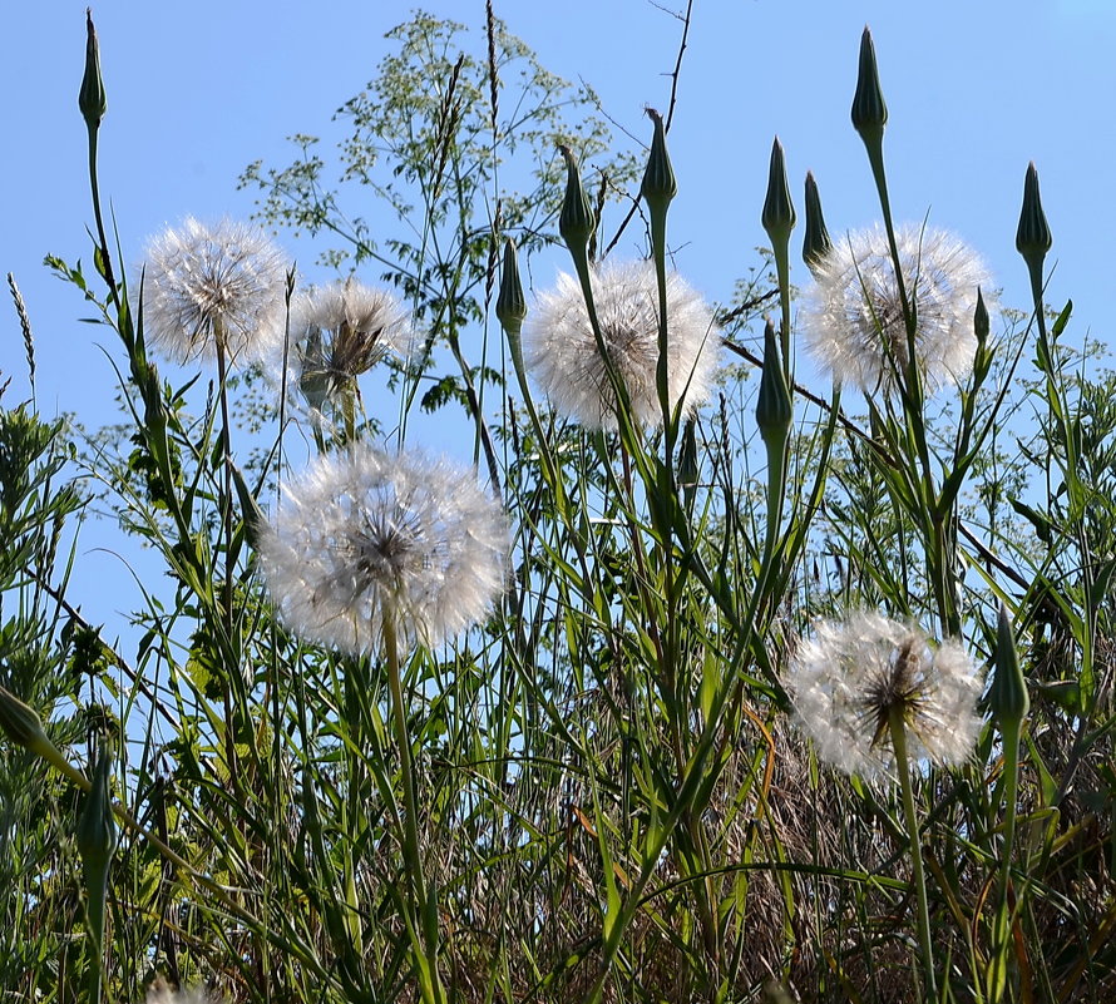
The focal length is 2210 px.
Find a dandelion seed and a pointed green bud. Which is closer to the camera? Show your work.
Dandelion seed: pixel (383, 549), depth ≈ 86.7 cm
Pointed green bud: pixel (1007, 678), depth ≈ 73.9 cm
Comparison: 73.9 < 86.7
Closer: pointed green bud
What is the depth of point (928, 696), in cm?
82.4
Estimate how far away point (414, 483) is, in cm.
87.9
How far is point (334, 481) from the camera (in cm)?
88.3
